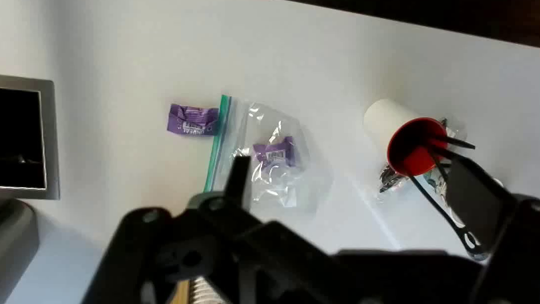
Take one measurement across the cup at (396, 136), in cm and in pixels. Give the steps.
True span ~ 10.4 cm
Endpoints: (363, 122), (429, 151)
Apparent span = sqrt((429 - 363)**2 + (151 - 122)**2) = 72 px
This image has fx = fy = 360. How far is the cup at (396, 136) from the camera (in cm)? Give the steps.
Distance = focal length * true span / apparent span = 360 * 10.4 / 72 = 52.0 cm
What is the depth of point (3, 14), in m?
0.45
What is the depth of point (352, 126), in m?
0.59
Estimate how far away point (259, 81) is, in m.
0.53
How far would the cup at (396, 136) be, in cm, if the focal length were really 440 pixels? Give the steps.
Distance = focal length * true span / apparent span = 440 * 10.4 / 72 = 63.6 cm
